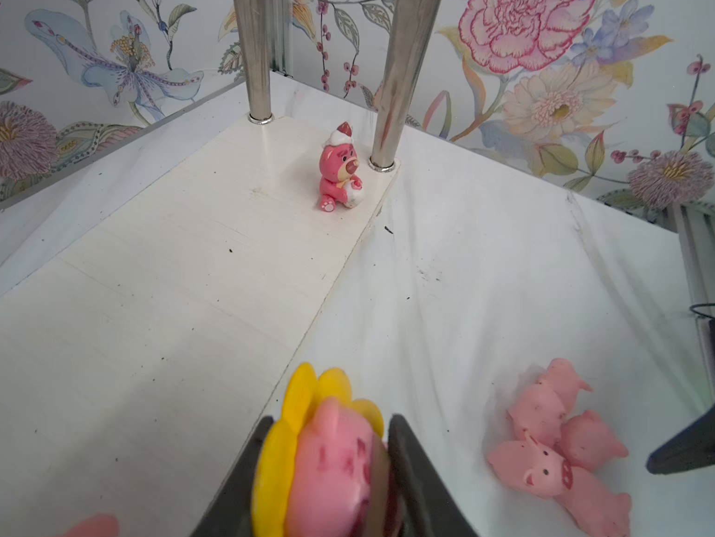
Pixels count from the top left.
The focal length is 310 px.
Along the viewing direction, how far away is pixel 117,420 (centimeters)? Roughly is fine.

Roughly 17 centimeters.

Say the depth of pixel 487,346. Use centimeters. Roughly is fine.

Roughly 32 centimeters.

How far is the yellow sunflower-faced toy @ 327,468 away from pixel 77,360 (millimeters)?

Roughly 202 millimeters.

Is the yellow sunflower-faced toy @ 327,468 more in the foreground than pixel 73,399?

Yes.

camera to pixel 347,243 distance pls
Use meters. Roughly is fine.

Roughly 0.27 meters.

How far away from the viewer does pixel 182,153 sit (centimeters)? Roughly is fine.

Roughly 41 centimeters.

